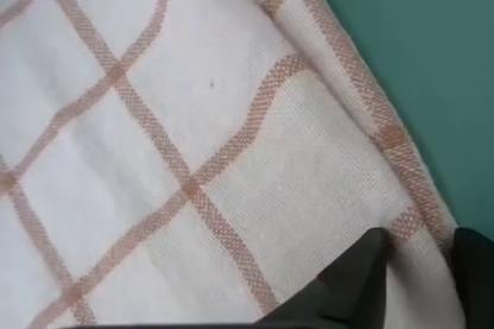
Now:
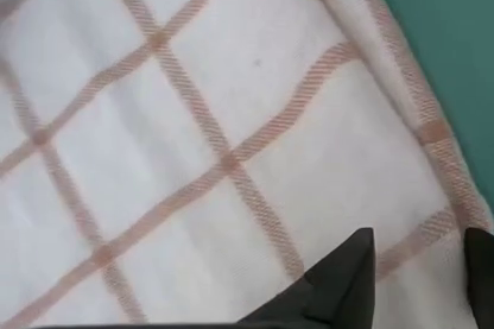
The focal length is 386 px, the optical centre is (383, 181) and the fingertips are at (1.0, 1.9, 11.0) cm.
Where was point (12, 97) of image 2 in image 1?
out of view
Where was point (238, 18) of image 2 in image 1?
[189, 42]
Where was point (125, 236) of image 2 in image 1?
[93, 273]
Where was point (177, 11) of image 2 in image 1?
[133, 42]
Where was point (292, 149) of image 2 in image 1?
[250, 167]
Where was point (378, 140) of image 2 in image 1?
[335, 150]
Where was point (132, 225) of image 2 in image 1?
[99, 260]
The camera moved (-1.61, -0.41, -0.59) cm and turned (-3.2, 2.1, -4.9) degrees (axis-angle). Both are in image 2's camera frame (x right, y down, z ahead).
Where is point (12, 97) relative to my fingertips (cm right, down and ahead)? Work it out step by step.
In image 1: out of view, so can't triangulate
Depth ≈ 14.6 cm
Right of the camera ≈ -14.2 cm
Down from the camera ≈ -3.2 cm
Offset = (right, down, depth) − fingertips = (-14.2, -3.2, 14.6) − (1.0, 1.9, 11.0) = (-15.2, -5.1, 3.6) cm
If I closed now, would that point be between the fingertips? no
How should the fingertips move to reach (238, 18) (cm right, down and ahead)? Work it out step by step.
In image 1: (189, 42)
Lens distortion: small
With the camera's turn undone = (189, 42) rotated by (3.2, -2.1, 4.9) degrees = (180, -3)
Parallax in x = 180 − 238 = -58 px
Pixels from centre = 180 − 383 = -203 px
Depth = (focal length × move right − pixels from centre × move ahead) ÷ parallax = (386 × (-1.61) − (-203) × (-0.59)) ÷ (-58) = (-621.46 − 119.77) ÷ (-58) = -741.23 ÷ (-58) = 12.8 cm
Right of the camera = (x − centre x) × depth ÷ focal length = (238 − 383) × 12.8 ÷ 386 = -4.8 cm
Down from the camera = (y − centre y) × depth ÷ focal length = (18 − 181) × 12.8 ÷ 386 = -5.4 cm
Offset = (right, down, depth) − fingertips = (-4.8, -5.4, 12.8) − (1.0, 1.9, 11.0) = (-5.8, -7.3, 1.8) cm
If I closed now, would that point be between the fingertips? no
